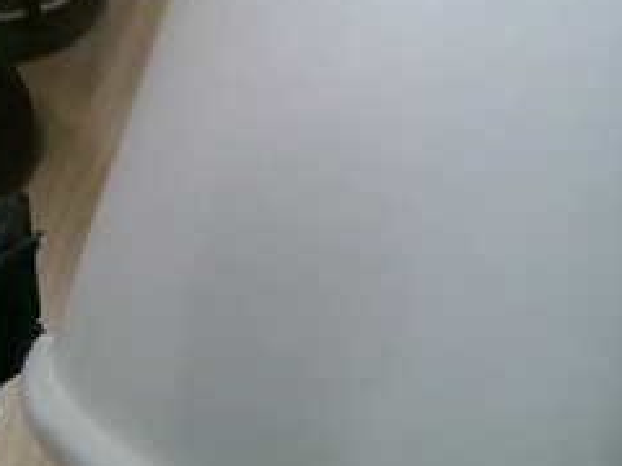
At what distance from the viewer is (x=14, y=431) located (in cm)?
16.6

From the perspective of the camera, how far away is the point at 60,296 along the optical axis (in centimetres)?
19.2

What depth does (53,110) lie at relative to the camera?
229 millimetres

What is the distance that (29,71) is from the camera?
0.773 ft

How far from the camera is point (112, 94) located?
0.243 meters

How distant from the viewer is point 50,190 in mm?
210

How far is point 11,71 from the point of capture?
0.705ft

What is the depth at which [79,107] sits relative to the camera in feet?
0.768

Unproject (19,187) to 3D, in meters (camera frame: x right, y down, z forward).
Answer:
(-0.115, -0.018, 0.207)

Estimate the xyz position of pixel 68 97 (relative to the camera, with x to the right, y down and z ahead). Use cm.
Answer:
(-10.7, -6.0, 23.5)

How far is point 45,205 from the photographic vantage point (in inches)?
8.12
